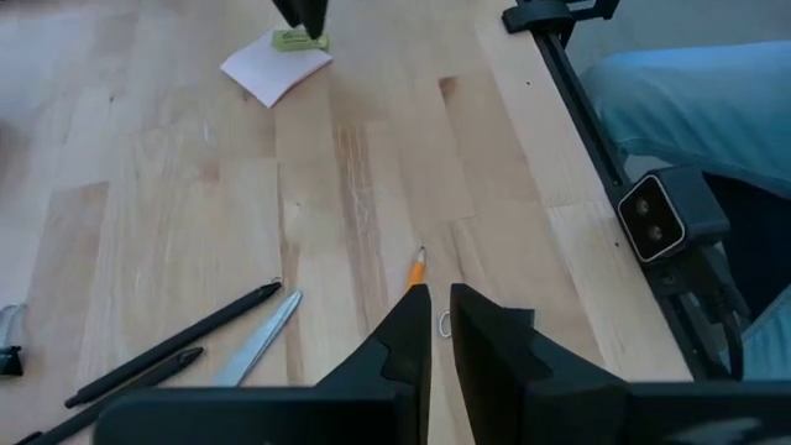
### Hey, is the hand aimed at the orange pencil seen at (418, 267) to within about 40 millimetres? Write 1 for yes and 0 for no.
0

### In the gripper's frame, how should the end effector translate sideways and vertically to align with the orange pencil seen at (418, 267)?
2 millimetres right, then 59 millimetres down

